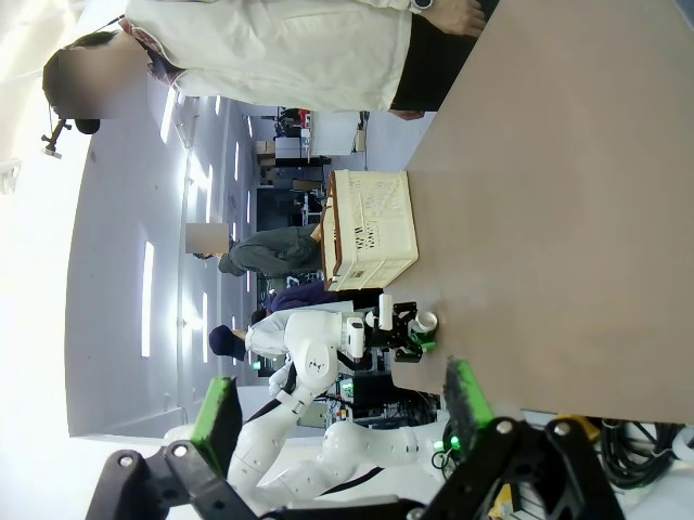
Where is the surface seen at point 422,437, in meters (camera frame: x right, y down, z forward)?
(0.209, 0.472, 1.019)

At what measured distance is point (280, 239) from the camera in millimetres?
2184

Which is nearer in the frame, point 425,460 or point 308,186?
point 425,460

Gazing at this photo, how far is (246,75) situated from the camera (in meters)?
0.74

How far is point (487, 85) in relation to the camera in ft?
1.85

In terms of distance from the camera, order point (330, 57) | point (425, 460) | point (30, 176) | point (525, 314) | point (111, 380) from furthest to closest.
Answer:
1. point (111, 380)
2. point (30, 176)
3. point (425, 460)
4. point (330, 57)
5. point (525, 314)

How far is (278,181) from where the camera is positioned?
5.73 metres

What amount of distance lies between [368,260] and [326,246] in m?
0.39

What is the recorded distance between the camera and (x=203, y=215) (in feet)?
16.31

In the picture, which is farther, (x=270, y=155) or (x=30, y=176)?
(x=270, y=155)

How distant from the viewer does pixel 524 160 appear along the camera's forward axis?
490mm

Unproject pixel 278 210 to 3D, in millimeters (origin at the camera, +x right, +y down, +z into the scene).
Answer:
(-1013, -842, 5635)

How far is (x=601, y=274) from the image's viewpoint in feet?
1.18

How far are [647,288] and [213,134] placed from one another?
5737 millimetres

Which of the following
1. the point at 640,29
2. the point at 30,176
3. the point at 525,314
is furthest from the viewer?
the point at 30,176

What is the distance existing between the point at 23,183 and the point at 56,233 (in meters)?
0.51

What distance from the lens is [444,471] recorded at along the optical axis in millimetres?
925

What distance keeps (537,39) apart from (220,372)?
18.985ft

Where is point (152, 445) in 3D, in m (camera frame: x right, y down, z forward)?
(-1.049, 0.953, 1.784)

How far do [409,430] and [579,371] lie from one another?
0.74 m

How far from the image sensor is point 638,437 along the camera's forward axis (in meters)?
0.40

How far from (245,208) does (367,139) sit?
2120 mm

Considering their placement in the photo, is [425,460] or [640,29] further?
[425,460]
